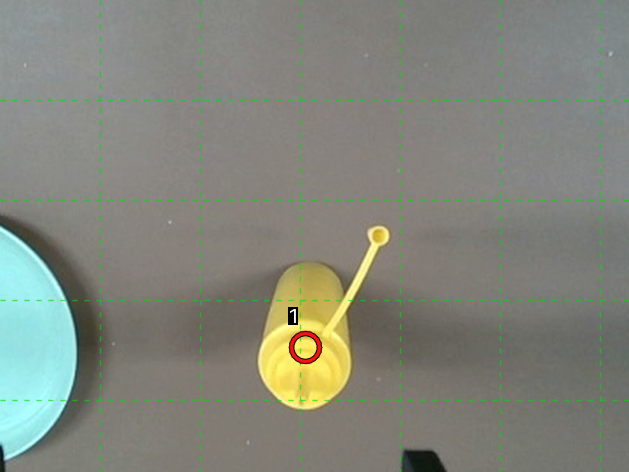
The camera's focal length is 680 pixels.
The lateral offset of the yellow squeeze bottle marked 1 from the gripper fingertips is 39 mm right.
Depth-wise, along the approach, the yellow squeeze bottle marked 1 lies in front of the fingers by 172 mm.
